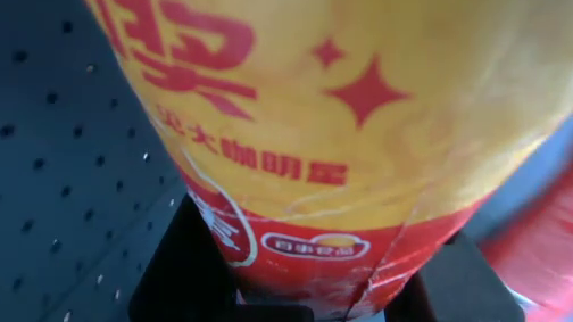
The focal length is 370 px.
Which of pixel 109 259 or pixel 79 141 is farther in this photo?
pixel 109 259

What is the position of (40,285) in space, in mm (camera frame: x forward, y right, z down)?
(210, -141, 71)

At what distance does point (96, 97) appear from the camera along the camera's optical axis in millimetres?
194

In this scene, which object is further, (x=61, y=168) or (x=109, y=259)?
(x=109, y=259)

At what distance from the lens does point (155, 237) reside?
28.3 cm

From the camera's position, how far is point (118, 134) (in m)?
0.217

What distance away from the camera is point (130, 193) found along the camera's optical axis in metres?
0.244

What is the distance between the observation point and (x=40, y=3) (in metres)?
0.154

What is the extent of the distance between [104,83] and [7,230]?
0.088 m

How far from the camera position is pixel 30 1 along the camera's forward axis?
15.0 cm

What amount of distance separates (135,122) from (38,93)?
0.062m

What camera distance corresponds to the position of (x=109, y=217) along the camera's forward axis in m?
0.236

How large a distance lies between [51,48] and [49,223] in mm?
95

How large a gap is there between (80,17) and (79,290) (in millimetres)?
168

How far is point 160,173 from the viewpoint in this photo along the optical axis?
0.263 m

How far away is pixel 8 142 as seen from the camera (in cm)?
16.5

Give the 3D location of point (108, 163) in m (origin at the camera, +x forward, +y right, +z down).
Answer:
(0.219, -0.106, 0.001)

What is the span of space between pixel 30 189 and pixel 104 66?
73 millimetres

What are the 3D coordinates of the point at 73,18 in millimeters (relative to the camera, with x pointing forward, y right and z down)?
(168, -100, -66)

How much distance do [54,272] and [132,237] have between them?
0.182 ft
